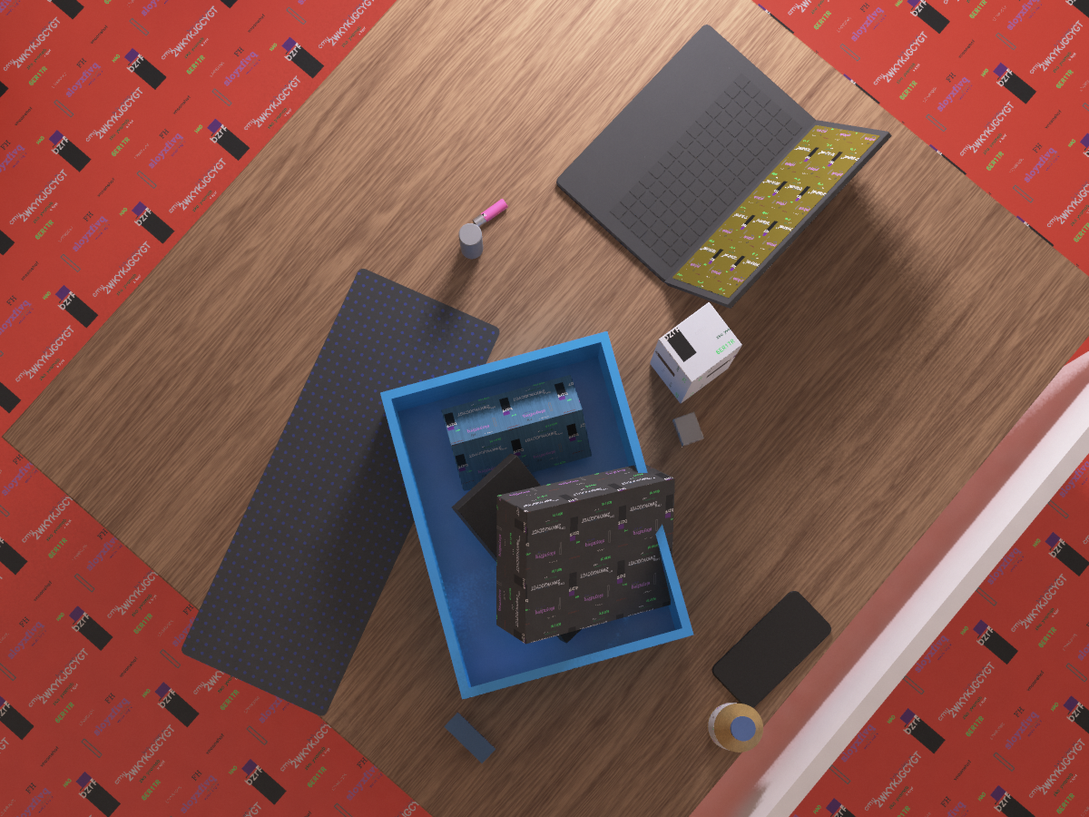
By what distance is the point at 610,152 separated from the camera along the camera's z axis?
2.692m

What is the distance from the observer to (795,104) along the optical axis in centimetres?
270.3

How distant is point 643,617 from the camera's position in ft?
8.574

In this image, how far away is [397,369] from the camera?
2.660m

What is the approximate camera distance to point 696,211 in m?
2.680

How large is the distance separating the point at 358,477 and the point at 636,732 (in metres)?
0.495

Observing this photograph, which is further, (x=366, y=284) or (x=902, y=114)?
(x=902, y=114)

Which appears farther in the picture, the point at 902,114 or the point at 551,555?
the point at 902,114

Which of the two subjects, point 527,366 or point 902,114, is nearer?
point 527,366

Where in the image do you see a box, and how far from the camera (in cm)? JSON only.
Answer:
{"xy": [582, 552], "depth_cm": 245.2}

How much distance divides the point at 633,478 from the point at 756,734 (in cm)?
35.1

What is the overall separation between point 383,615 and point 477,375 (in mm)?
346

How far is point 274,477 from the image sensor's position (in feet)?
8.658

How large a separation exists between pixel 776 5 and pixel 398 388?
1405mm

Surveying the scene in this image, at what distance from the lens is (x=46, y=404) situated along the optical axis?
265.1 centimetres

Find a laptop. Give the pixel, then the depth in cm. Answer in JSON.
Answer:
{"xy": [713, 171], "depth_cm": 268.8}

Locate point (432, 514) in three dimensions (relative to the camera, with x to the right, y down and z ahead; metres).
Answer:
(-0.148, 0.139, 2.631)

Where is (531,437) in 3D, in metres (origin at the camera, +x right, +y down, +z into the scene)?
(-0.017, 0.037, 2.553)

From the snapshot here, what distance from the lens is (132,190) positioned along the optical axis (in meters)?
3.539
